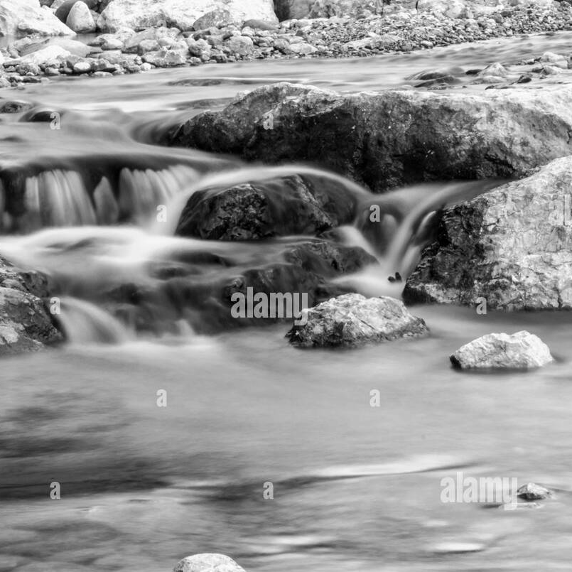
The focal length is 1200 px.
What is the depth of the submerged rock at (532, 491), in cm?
607.8
